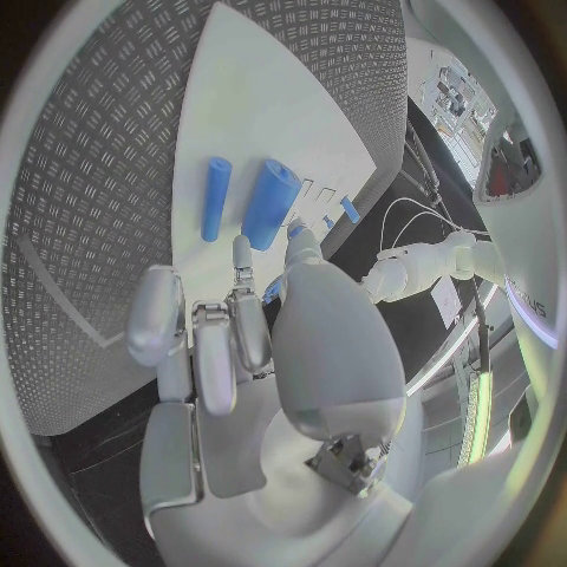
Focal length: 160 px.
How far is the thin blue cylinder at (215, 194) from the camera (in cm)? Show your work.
Real size ≈ 4.9 cm
Edge pixels: (209, 241), (221, 158)
Size in pixels = √((221 - 209)² + (241 - 158)²) = 84 px
Depth = focal length × real size / size in pixels = 160 × 4.9 / 84 = 9.3 cm
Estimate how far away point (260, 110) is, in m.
0.077
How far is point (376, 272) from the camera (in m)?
0.349
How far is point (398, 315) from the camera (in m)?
0.922
